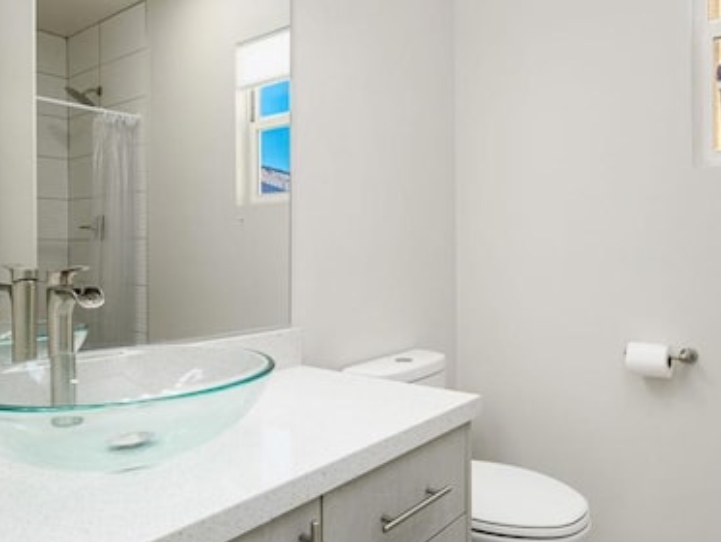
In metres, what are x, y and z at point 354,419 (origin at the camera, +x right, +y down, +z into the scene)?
(-0.01, 0.27, 1.12)

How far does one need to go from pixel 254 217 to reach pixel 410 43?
2.89ft

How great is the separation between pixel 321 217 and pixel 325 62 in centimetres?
44

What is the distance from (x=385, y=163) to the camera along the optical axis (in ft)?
6.34

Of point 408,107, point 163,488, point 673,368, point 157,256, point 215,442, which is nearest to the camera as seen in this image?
point 163,488

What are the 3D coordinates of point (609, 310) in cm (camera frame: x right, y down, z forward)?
(80, 13, 183)

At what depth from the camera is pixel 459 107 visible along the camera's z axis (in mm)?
2225

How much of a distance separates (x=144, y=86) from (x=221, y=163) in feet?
0.78

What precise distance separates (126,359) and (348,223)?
76 centimetres

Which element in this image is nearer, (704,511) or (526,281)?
(704,511)

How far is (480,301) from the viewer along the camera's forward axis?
7.21ft

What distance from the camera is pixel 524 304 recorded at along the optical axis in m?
2.06

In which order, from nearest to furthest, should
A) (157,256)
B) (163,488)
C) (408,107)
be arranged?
(163,488), (157,256), (408,107)

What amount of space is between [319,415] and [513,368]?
3.71 ft

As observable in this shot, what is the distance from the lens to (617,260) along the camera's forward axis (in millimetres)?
1810

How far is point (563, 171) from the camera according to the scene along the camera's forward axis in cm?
193

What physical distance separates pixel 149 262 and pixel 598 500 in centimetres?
154

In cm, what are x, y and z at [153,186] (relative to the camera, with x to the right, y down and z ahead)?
(-45, -19, 143)

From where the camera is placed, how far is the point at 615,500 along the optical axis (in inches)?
73.1

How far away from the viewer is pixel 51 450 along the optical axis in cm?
82

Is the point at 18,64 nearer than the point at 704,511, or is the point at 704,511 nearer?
the point at 18,64

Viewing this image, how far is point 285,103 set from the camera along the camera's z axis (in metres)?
1.62

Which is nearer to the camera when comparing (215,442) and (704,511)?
(215,442)
